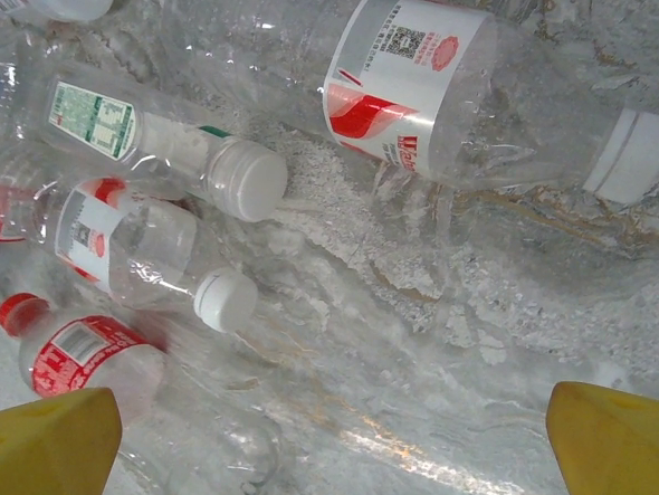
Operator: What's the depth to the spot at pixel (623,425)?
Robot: ~0.071 m
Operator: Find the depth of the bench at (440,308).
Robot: ~0.214 m
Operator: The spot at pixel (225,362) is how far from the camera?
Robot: ~0.275 m
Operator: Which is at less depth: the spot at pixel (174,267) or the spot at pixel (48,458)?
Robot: the spot at pixel (48,458)
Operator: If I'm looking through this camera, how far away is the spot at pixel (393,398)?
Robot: ~0.224 m
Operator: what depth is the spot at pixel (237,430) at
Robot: ~0.268 m
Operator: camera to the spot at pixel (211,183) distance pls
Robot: ~0.222 m
